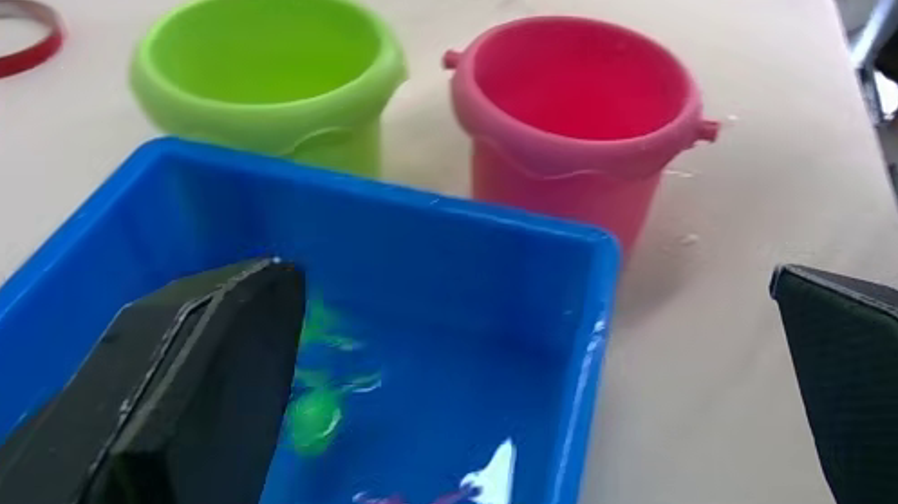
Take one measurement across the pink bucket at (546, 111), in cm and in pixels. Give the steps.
Physical span: about 10.2 cm
Opposite edges: (455, 77), (671, 158)
Span in the image = sqrt((671 - 455)^2 + (158 - 77)^2) = 231 px
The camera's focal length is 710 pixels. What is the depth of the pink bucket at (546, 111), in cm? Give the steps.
Distance = focal length * physical span / span in the image = 710 * 10.2 / 231 = 31.4 cm
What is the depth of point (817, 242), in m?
0.41
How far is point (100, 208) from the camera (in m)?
0.25
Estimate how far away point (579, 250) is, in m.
0.26
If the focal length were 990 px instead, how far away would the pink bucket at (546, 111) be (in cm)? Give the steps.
Distance = focal length * physical span / span in the image = 990 * 10.2 / 231 = 43.7 cm
